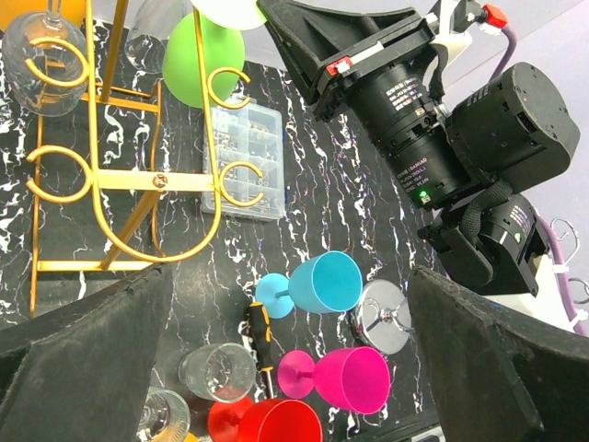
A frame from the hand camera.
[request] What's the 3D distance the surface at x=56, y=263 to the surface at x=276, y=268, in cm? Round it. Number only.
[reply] 33
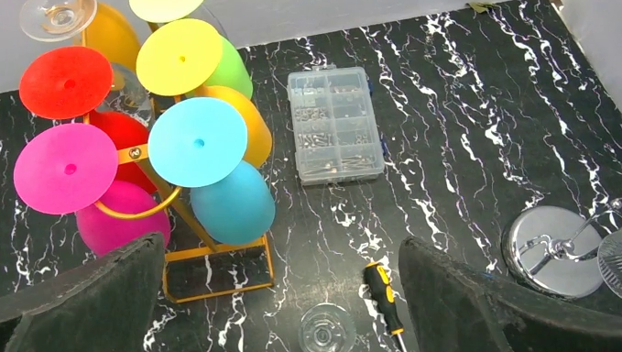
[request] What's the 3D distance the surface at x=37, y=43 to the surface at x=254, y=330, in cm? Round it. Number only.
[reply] 60
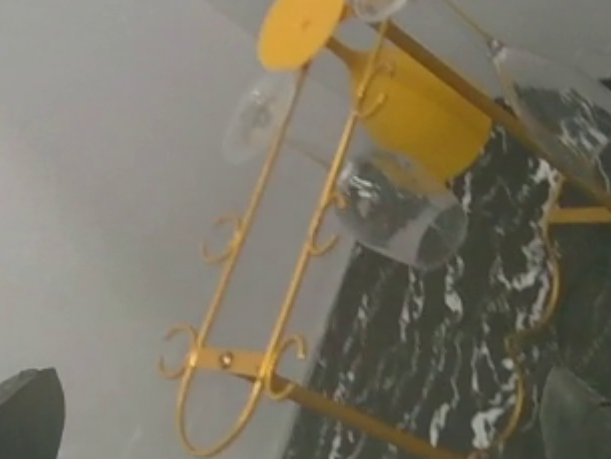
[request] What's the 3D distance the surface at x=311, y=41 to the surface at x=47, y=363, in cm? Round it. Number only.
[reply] 46
